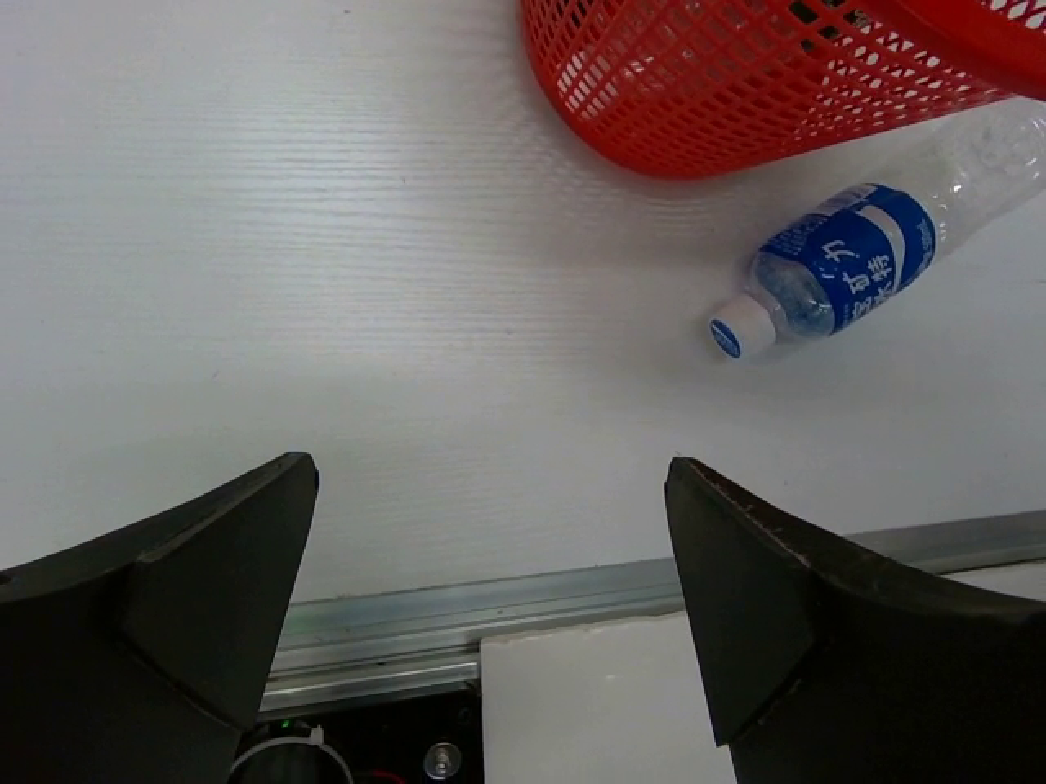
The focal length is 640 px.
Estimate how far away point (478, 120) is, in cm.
32.8
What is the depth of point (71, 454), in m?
0.293
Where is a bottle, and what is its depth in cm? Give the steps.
Pixel: (822, 273)
Edges: (856, 187), (916, 277)
Size in pixels = √((916 − 856)² + (277 − 187)²) = 108 px
True size ≈ 5.7 cm
Depth = focal length × true size / size in pixels = 640 × 5.7 / 108 = 33.8 cm
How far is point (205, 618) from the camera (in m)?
0.099
